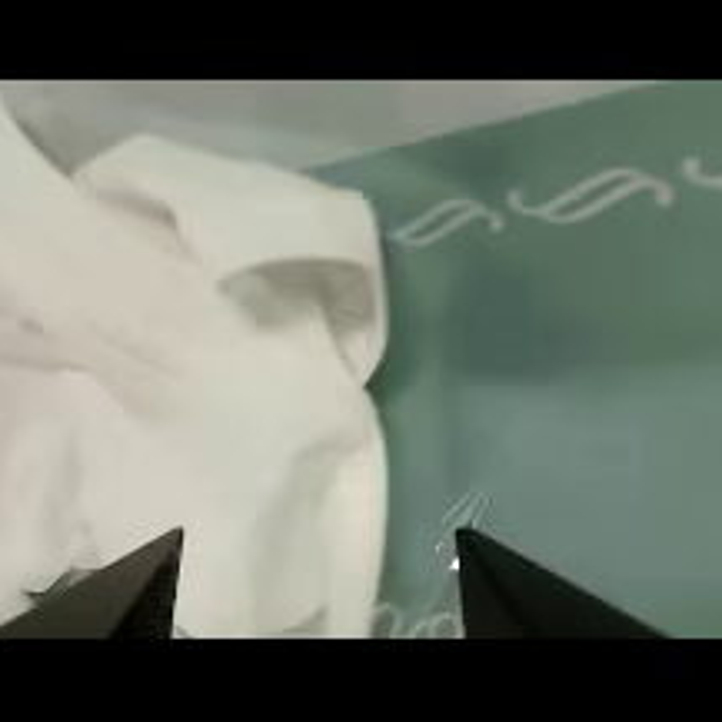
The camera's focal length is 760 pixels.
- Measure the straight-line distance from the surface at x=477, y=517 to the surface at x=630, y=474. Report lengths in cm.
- around 4.7 cm
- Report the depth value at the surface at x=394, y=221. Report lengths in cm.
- around 19.6 cm
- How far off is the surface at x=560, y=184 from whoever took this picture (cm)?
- around 17.1 cm
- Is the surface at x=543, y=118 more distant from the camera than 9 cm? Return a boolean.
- true
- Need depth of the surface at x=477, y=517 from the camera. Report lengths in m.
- around 0.216 m
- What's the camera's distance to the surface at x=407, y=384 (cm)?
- around 21.3 cm
